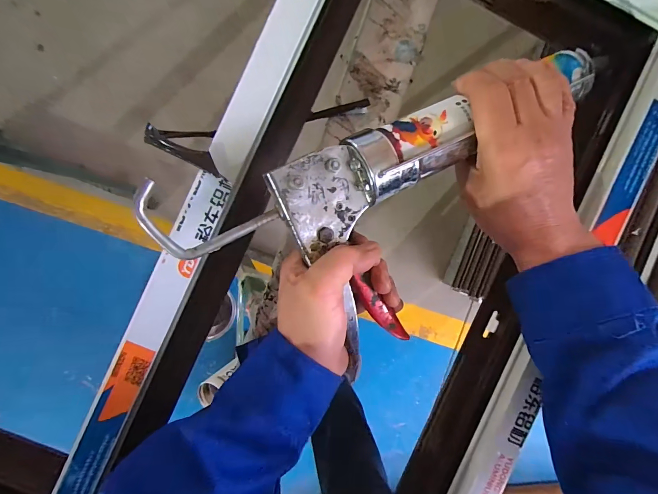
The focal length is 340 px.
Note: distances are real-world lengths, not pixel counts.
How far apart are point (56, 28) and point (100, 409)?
1468mm

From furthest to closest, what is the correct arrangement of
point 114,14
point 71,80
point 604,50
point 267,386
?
1. point 114,14
2. point 71,80
3. point 604,50
4. point 267,386

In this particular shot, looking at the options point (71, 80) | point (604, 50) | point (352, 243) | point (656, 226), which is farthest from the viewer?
point (71, 80)

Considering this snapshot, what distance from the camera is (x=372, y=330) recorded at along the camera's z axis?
1.159m

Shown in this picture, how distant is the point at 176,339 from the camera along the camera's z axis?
0.973 feet

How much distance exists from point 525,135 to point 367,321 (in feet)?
3.212

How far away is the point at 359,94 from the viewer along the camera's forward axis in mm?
328

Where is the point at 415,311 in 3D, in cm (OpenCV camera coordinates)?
(30.2, 22.4, 117.4)

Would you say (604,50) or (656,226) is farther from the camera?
(656,226)

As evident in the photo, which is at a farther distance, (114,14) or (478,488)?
(114,14)

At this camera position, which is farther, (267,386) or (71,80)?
(71,80)

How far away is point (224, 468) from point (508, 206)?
270mm

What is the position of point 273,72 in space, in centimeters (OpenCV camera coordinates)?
(-4.4, -13.8, 26.6)

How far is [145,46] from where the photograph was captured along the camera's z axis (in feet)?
4.441

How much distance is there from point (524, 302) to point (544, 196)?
83 millimetres

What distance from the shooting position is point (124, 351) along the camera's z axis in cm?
25.8

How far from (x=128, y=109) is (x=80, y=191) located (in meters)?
0.392

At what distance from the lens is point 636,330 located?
0.722 ft

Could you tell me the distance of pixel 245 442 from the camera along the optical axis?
222mm

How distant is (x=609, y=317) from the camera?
224 mm

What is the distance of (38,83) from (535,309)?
4.889 ft

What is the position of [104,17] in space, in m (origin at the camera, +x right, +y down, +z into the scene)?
(-0.845, -0.865, 1.266)

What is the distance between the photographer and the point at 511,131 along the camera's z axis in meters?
0.238
